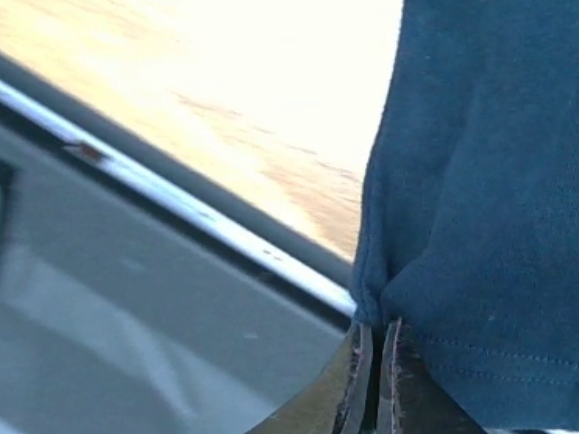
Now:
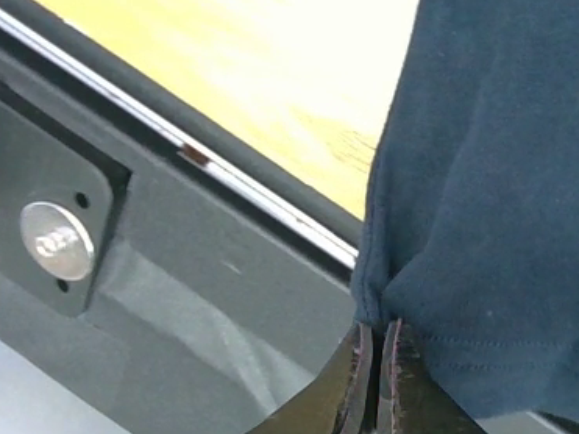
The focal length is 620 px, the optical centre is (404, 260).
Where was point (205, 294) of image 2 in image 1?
[109, 296]
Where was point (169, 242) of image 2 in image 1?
[68, 244]
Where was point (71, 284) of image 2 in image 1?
out of view
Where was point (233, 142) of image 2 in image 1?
[130, 136]
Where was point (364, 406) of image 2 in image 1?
on the gripper
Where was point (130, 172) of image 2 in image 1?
[14, 170]
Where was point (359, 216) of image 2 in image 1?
[259, 206]
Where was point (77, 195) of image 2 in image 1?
out of view
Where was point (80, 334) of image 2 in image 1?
out of view
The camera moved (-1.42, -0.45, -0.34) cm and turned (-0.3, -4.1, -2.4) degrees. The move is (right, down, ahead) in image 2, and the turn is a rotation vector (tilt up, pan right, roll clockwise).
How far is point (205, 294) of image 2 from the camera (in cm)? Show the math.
Match in image 1: (109, 296)
Lens distortion: small
Corrected for the turn = (109, 296) rotated by (0.3, 4.1, 2.4) degrees = (161, 281)
Disparity in x = 161 - 205 = -44 px
Pixels from centre = 161 - 404 = -243 px
Depth = (focal length * move right - pixels from centre * move ahead) / disparity = (620 * (-1.42) - (-243) * (-0.34)) / (-44) = (-880.4 - 82.62) / (-44) = -963.02 / (-44) = 21.9 cm
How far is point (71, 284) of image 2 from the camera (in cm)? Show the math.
Match in image 1: out of view, so can't triangulate
Depth: about 22.5 cm
